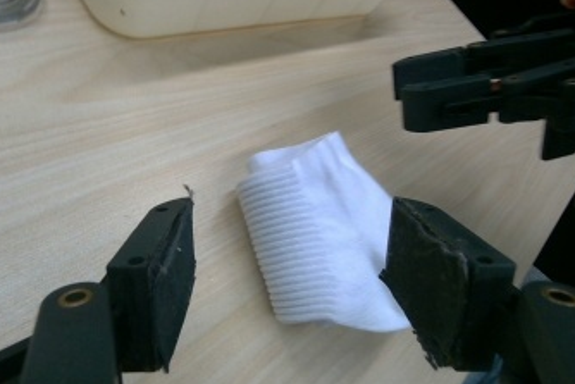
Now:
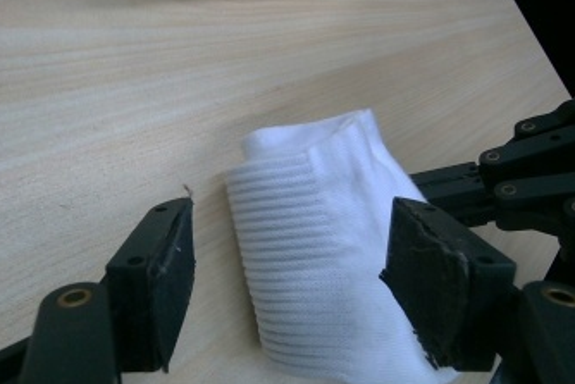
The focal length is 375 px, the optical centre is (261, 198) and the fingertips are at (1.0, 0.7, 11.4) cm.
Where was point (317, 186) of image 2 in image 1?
[300, 186]
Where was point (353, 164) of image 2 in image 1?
[324, 168]
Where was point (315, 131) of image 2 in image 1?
[298, 150]
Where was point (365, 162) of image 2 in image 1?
[333, 166]
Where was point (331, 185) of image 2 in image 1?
[310, 184]
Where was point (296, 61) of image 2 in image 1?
[287, 103]
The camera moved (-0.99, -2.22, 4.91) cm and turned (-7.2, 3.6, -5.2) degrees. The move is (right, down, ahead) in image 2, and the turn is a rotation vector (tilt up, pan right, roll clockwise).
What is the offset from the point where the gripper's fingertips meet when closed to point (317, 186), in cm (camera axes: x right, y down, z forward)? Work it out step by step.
In image 1: (300, 186)
Lens distortion: small
Without the rotation = (300, 186) rotated by (7.2, -3.6, 5.2) degrees = (280, 141)
Disparity in y = 141 − 186 = -45 px
Pixels from centre = 141 − 198 = -57 px
Depth = (focal length × move down − pixels from centre × move ahead) ÷ disparity = (375 × (-2.22) − (-57) × 4.91) ÷ (-45) = (-832.5 − (-279.87)) ÷ (-45) = -552.63 ÷ (-45) = 12.3 cm
Right of the camera = (x − centre x) × depth ÷ focal length = (317 − 261) × 12.3 ÷ 375 = 1.8 cm
Down from the camera = (y − centre y) × depth ÷ focal length = (186 − 198) × 12.3 ÷ 375 = -0.4 cm
Offset = (right, down, depth) − fingertips = (1.8, -0.4, 12.3) − (1.0, 0.7, 11.4) = (0.8, -1.1, 0.9) cm
Between the fingers? maybe
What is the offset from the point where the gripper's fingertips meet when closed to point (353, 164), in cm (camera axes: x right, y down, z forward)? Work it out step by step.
In image 1: (324, 168)
Lens distortion: small
Without the rotation = (324, 168) rotated by (7.2, -3.6, 5.2) degrees = (305, 125)
Disparity in x = 305 − 353 = -48 px
Pixels from centre = 305 − 261 = 44 px
Depth = (focal length × move right − pixels from centre × move ahead) ÷ disparity = (375 × (-0.99) − 44 × 4.91) ÷ (-48) = (-371.25 − 216.04) ÷ (-48) = -587.29 ÷ (-48) = 12.2 cm
Right of the camera = (x − centre x) × depth ÷ focal length = (353 − 261) × 12.2 ÷ 375 = 3.0 cm
Down from the camera = (y − centre y) × depth ÷ focal length = (164 − 198) × 12.2 ÷ 375 = -1.1 cm
Offset = (right, down, depth) − fingertips = (3.0, -1.1, 12.2) − (1.0, 0.7, 11.4) = (2.0, -1.8, 0.8) cm
Between the fingers? maybe
